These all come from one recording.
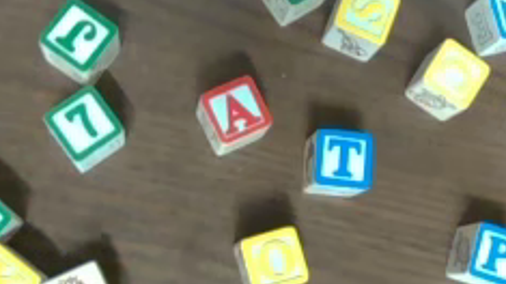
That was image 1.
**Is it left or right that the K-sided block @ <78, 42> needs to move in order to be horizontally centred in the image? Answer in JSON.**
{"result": "right"}

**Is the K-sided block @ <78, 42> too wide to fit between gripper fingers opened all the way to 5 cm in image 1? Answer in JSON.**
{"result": false}

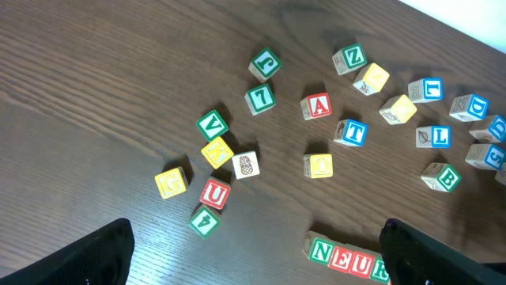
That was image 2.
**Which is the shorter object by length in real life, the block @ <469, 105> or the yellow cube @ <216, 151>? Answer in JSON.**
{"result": "yellow cube"}

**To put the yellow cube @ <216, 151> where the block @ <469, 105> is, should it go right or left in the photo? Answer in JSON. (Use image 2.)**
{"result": "right"}

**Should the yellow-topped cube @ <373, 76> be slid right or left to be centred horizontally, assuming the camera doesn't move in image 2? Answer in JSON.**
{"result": "left"}

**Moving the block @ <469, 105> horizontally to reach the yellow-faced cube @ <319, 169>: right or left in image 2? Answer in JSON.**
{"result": "left"}

